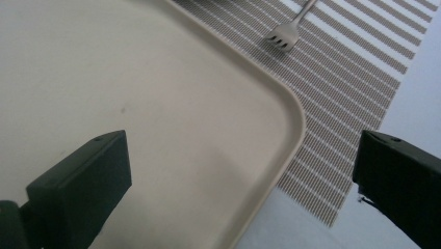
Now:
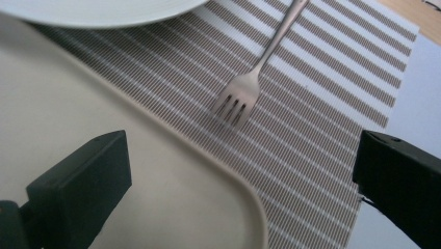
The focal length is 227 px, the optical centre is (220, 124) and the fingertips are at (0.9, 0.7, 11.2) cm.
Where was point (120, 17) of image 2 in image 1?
out of view
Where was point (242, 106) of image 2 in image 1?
[284, 44]
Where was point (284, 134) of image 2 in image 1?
[318, 69]
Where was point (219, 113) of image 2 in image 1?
[267, 49]
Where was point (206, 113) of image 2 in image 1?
[257, 48]
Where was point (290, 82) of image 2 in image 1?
[323, 33]
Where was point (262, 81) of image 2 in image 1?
[300, 30]
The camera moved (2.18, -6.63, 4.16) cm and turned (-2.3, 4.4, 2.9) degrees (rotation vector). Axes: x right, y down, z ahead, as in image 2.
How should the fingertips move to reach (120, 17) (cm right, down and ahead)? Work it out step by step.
Same point in image 1: out of view, so can't triangulate
Estimated depth ≈ 12.2 cm
Right of the camera = (x − centre x) × depth ÷ focal length = (120 − 220) × 12.2 ÷ 227 = -5.4 cm
Down from the camera = (y − centre y) × depth ÷ focal length = (17 − 124) × 12.2 ÷ 227 = -5.8 cm
From the fingertips = (right, down, depth) − fingertips = (-5.4, -5.8, 12.2) − (0.9, 0.7, 11.2) = (-6.3, -6.5, 1.0) cm
Would the fingertips close on that exact spot? no
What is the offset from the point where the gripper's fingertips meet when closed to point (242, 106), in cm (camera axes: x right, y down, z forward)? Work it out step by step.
Same point in image 1: (284, 44)
Lens distortion: small
With the camera's turn undone = (284, 44) rotated by (2.3, -4.4, -2.9) degrees = (262, 32)
Parallax in y = 32 − 106 = -74 px
Pixels from centre = 32 − 124 = -92 px
Depth = (focal length × move down − pixels from centre × move ahead) ÷ parallax = (227 × (-6.63) − (-92) × 4.16) ÷ (-74) = (-1505.01 − (-382.72)) ÷ (-74) = -1122.29 ÷ (-74) = 15.2 cm
Right of the camera = (x − centre x) × depth ÷ focal length = (242 − 220) × 15.2 ÷ 227 = 1.5 cm
Down from the camera = (y − centre y) × depth ÷ focal length = (106 − 124) × 15.2 ÷ 227 = -1.2 cm
From the fingertips = (right, down, depth) − fingertips = (1.5, -1.2, 15.2) − (0.9, 0.7, 11.2) = (0.6, -1.9, 4.0) cm
Would the fingertips close on that exact spot? no
